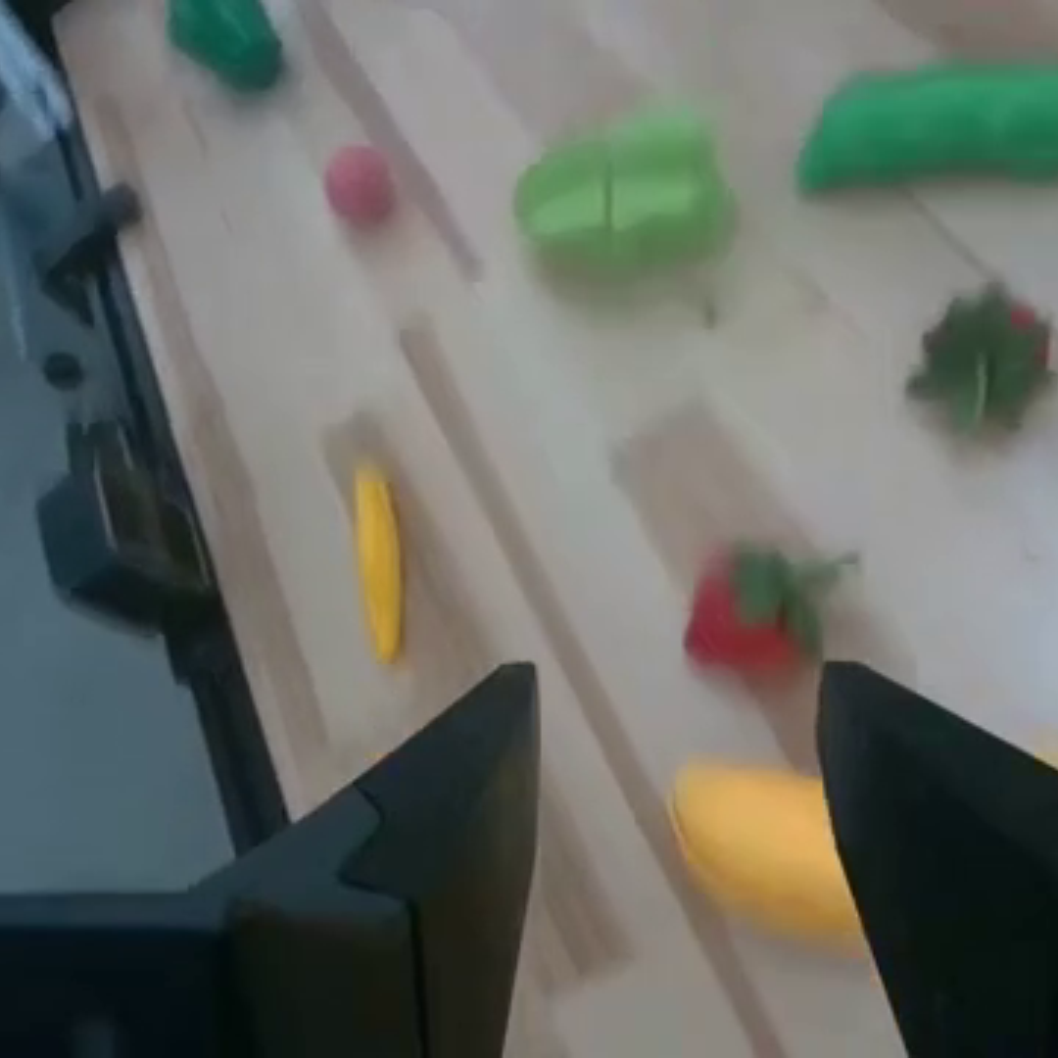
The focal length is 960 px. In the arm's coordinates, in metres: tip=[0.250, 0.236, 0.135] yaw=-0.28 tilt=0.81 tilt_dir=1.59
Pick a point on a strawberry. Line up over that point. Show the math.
Strawberry: pixel (753, 627)
Where the gripper would land: (805, 821)
Offset right in the picture ≈ -0.009 m
Offset up in the picture ≈ 0.047 m
Picture right, in the arm's axes = (cos(yaw), sin(yaw)) = (cos(-0.28), sin(-0.28)) = (0.961, -0.276)
Picture up, in the arm's axes = (-sin(yaw), cos(yaw)) = (0.276, 0.961)
Move = offset right × picture right + offset up × picture up = -0.009 × (0.961, -0.276) + 0.047 × (0.276, 0.961) = (0.004, 0.048) m
Goal = tip + move = (0.250, 0.236) + (0.004, 0.048) = (0.254, 0.284) m
Distance to move = √(0.004² + 0.048²) = 0.048 m
Already lined up (within 0.02 m)? 0.048 ≥ 0.02, so no
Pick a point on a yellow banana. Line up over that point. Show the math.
Yellow banana: pixel (374, 524)
Where the gripper would land: (805, 821)
Offset right in the picture ≈ -0.136 m
Offset up in the picture ≈ 0.103 m
Picture right, in the arm's axes = (cos(yaw), sin(yaw)) = (cos(-0.28), sin(-0.28)) = (0.961, -0.276)
Picture up, in the arm's axes = (-sin(yaw), cos(yaw)) = (0.276, 0.961)
Move = offset right × picture right + offset up × picture up = -0.136 × (0.961, -0.276) + 0.103 × (0.276, 0.961) = (-0.102, 0.137) m
Goal = tip + move = (0.250, 0.236) + (-0.102, 0.137) = (0.148, 0.373) m
Distance to move = √((-0.102)² + 0.137²) = 0.171 m
Already lined up (within 0.02 m)? 0.171 ≥ 0.02, so no
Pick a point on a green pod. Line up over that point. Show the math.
Green pod: pixel (956, 119)
Where the gripper would land: (805, 821)
Offset right in the picture ≈ 0.063 m
Offset up in the picture ≈ 0.209 m
Picture right, in the arm's axes = (cos(yaw), sin(yaw)) = (cos(-0.28), sin(-0.28)) = (0.961, -0.276)
Picture up, in the arm's axes = (-sin(yaw), cos(yaw)) = (0.276, 0.961)
Move = offset right × picture right + offset up × picture up = 0.063 × (0.961, -0.276) + 0.209 × (0.276, 0.961) = (0.118, 0.183) m
Goal = tip + move = (0.250, 0.236) + (0.118, 0.183) = (0.368, 0.419) m
Distance to move = √(0.118² + 0.183²) = 0.218 m
Already lined up (within 0.02 m)? 0.218 ≥ 0.02, so no
